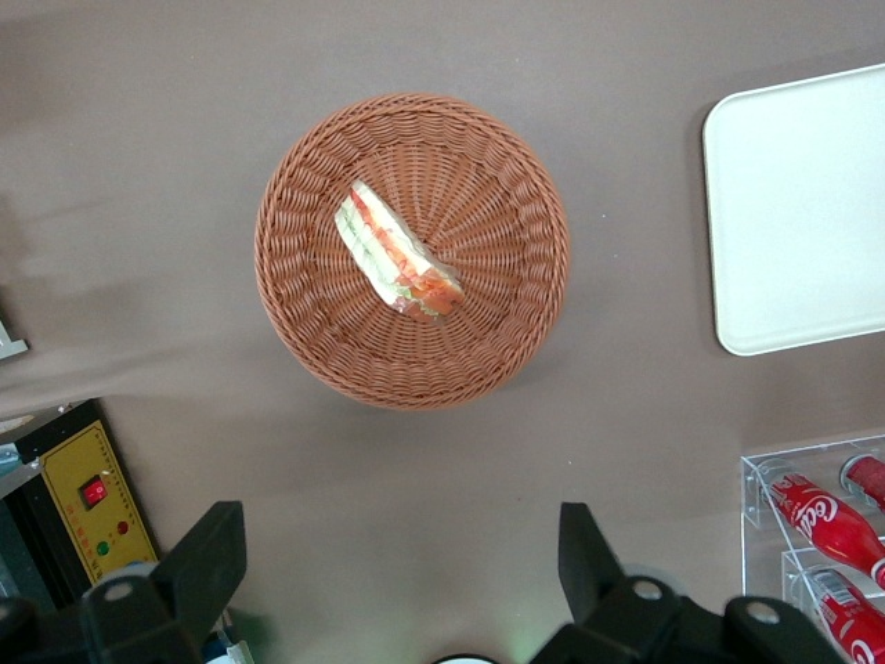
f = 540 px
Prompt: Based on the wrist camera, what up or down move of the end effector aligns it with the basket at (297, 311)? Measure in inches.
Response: up: 0.7 inches

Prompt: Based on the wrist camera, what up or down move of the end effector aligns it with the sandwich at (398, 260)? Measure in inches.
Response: up: 2.7 inches

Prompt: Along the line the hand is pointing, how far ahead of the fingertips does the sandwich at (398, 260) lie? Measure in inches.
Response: 11.4 inches

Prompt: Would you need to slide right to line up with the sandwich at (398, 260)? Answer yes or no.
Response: no

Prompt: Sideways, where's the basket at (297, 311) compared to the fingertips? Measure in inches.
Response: left: 5.2 inches

